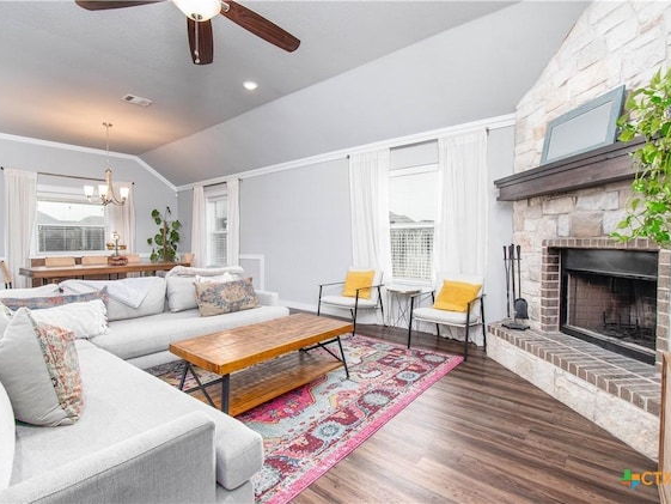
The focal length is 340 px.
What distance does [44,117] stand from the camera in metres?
5.01

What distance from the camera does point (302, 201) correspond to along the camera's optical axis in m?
5.60

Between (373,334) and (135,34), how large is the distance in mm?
3852

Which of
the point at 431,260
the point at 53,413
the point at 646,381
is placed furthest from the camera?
the point at 431,260

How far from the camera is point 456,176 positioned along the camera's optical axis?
3.94 m

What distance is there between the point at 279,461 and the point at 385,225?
3.28m

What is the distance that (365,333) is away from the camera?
13.8 feet

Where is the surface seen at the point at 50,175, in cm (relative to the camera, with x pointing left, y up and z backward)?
(499, 134, -606)

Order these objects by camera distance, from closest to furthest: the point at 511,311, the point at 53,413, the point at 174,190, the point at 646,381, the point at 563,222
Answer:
the point at 53,413 < the point at 646,381 < the point at 563,222 < the point at 511,311 < the point at 174,190

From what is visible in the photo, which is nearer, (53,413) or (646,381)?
(53,413)

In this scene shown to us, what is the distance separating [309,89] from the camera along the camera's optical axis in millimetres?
4136

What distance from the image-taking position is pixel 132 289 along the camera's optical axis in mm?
3108

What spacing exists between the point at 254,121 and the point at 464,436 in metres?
4.68

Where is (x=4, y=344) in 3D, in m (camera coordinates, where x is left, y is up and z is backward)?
(1.27, -0.35, -1.33)

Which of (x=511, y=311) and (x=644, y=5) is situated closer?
(x=644, y=5)

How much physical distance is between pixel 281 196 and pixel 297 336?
3.79 metres

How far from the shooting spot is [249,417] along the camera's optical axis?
2.21 metres

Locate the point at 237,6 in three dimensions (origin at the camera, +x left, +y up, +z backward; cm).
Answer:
(55, 138, -194)

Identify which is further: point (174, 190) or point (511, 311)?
point (174, 190)

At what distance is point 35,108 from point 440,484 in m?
6.30

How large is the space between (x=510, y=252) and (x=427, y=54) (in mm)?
2097

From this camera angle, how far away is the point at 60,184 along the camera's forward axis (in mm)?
6193

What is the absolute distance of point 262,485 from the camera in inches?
63.6
